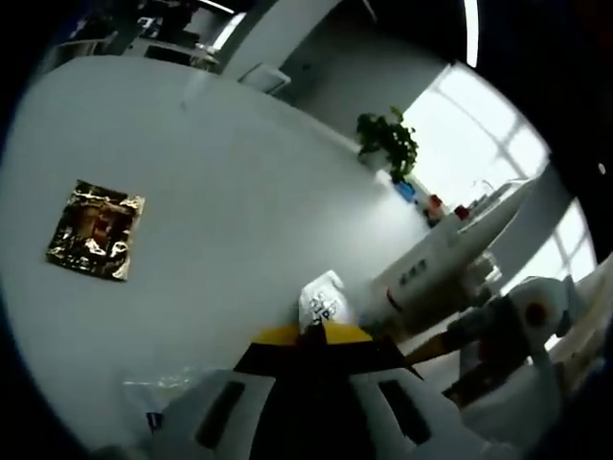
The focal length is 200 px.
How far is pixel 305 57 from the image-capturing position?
245.9 cm

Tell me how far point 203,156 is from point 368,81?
2873mm

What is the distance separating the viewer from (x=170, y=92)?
0.249m

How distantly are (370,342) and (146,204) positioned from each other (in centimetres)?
15.9

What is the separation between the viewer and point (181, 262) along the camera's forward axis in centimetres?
10.3

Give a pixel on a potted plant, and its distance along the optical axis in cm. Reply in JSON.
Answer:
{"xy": [388, 144], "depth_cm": 83.0}

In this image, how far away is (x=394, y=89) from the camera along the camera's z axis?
2001 millimetres

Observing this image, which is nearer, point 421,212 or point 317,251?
point 317,251

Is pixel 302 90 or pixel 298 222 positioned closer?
pixel 298 222

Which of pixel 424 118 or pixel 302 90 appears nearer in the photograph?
pixel 424 118

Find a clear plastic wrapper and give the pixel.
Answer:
[163, 393]

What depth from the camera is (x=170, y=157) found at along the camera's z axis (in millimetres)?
153

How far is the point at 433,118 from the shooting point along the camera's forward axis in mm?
1840

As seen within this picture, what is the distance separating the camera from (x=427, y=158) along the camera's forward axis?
198.2cm

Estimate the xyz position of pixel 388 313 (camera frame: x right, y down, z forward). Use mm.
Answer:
(67, 73, 156)

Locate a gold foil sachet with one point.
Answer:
(91,230)

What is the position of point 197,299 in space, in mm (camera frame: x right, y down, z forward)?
(-63, 39, 96)

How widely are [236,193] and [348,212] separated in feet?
0.636

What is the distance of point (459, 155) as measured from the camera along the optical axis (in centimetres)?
176.3

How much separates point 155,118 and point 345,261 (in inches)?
11.76
